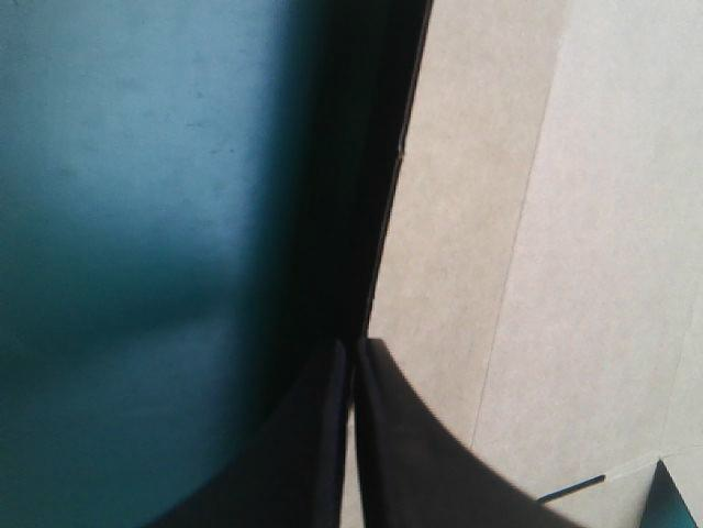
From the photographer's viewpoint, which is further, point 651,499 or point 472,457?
point 651,499

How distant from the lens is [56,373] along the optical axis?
130 millimetres

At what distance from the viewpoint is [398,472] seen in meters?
0.07

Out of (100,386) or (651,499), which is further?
(651,499)

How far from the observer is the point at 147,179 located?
0.432 ft

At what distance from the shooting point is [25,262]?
12.2 centimetres

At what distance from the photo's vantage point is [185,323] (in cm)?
14.5

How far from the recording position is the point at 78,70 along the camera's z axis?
119mm

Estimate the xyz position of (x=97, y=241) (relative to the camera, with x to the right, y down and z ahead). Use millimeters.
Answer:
(-59, 1, 128)

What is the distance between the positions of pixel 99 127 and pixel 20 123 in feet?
0.05

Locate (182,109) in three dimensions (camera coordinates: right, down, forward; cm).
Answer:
(-4.0, -3.1, 13.3)

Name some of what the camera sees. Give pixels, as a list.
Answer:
- box (550, 220)

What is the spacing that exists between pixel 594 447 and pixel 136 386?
24.4cm

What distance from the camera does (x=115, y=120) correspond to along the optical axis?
0.411 feet

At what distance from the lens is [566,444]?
26.9 cm

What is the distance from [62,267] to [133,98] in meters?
0.04

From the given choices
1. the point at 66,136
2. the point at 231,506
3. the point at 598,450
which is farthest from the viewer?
the point at 598,450

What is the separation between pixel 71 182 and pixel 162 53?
0.04m
